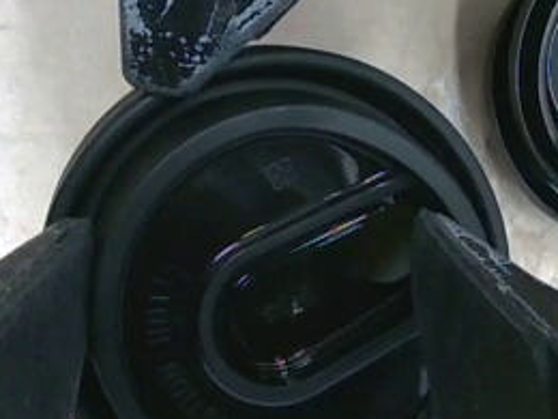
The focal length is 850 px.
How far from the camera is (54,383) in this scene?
12.9 centimetres

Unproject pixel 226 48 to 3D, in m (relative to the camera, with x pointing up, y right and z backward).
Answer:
(0.026, -0.009, -0.137)

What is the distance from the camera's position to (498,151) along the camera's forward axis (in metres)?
0.261

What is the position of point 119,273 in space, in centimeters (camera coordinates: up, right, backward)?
(-1.0, -2.6, -13.8)

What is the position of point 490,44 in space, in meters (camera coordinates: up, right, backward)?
(0.051, 0.065, -0.257)

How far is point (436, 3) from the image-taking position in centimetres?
25.3

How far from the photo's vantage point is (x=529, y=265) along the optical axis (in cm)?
26.9

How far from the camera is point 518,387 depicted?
94 millimetres

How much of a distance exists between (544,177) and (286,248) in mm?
115

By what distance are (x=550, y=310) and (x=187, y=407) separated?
0.234 ft

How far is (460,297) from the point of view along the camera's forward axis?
118 millimetres

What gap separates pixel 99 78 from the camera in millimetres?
240

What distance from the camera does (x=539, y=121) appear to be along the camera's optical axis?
22.7 cm

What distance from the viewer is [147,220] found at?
0.138m
